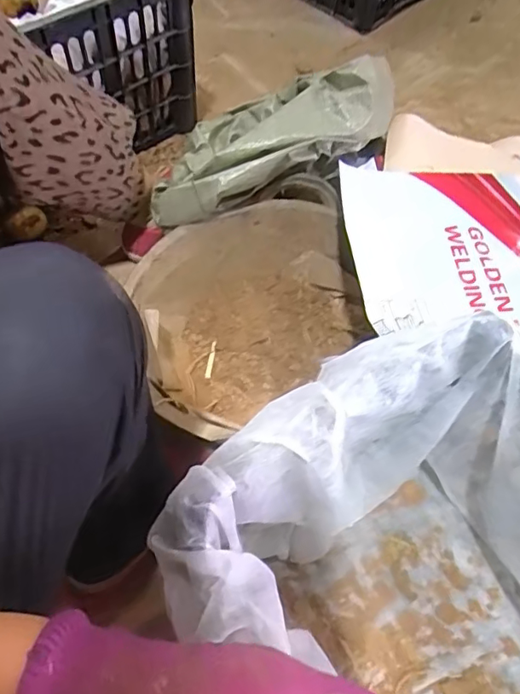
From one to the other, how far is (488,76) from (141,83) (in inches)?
29.55

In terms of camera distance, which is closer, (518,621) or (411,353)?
(411,353)

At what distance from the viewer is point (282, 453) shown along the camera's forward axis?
0.407 metres

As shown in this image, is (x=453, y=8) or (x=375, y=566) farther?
(x=453, y=8)

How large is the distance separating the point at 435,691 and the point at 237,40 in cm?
118.1

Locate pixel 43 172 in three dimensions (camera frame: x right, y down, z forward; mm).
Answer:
(-234, -188, 581)

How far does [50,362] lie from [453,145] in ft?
2.161

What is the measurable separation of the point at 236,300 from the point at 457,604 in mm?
465

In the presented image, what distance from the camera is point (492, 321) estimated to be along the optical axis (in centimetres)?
46.3

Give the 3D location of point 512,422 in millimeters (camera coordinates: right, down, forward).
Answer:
(233, 70, 497)

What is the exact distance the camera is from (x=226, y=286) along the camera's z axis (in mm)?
768

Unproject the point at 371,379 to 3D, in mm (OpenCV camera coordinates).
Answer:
(89, 26, 432)

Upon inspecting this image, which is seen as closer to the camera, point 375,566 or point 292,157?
point 375,566

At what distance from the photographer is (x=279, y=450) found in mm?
405

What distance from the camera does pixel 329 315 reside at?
30.85 inches

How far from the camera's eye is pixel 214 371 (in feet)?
2.398

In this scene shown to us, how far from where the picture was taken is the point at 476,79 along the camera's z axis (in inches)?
44.79

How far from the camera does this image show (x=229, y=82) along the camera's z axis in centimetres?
109.2

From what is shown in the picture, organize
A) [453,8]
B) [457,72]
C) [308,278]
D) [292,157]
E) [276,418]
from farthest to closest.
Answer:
[453,8], [457,72], [308,278], [292,157], [276,418]

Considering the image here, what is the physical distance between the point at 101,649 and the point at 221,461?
0.183 m

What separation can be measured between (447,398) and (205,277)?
1.278 feet

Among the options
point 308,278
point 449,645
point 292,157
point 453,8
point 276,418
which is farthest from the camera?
point 453,8

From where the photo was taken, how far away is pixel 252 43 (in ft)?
3.731
